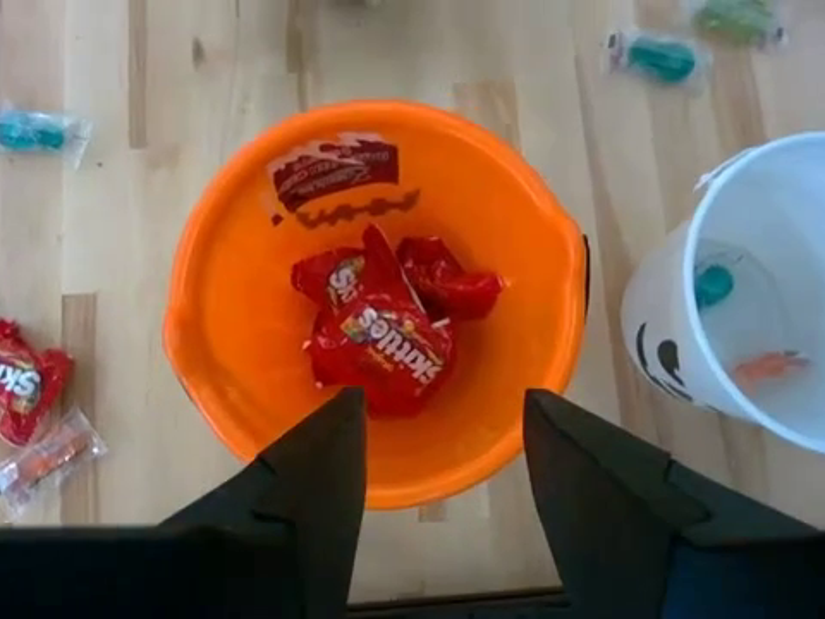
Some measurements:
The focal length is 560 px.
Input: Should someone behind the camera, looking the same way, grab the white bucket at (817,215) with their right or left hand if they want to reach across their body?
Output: left
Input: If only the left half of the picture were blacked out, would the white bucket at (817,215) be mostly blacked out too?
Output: no
